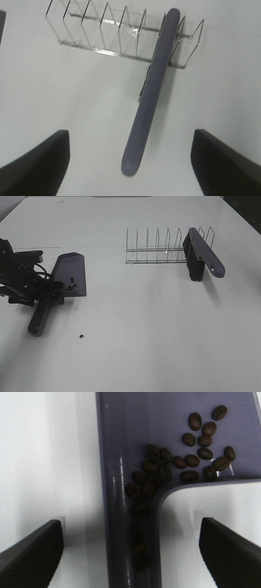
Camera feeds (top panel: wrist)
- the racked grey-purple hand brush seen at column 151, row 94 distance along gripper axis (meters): 0.209
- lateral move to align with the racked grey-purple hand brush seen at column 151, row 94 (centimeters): right by 3.9
